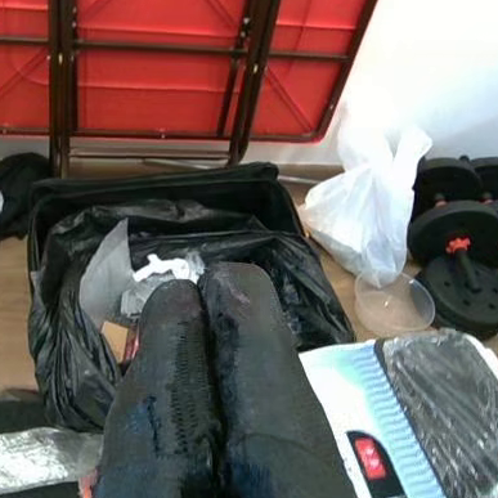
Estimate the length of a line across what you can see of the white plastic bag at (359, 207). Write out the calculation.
Actual size ≈ 33.7 cm
Endpoints: (345, 268), (378, 129)
Size in the image = sqrt((378 - 345)^2 + (268 - 129)^2) = 143 px
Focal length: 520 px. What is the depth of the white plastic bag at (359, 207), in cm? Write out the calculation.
Depth = focal length * actual size / size in the image = 520 * 33.7 / 143 = 122.5 cm
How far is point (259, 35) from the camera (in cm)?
102.0
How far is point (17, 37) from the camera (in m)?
1.011
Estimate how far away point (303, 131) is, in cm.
126.7
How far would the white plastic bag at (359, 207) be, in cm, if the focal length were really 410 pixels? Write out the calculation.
Depth = focal length * actual size / size in the image = 410 * 33.7 / 143 = 96.6 cm
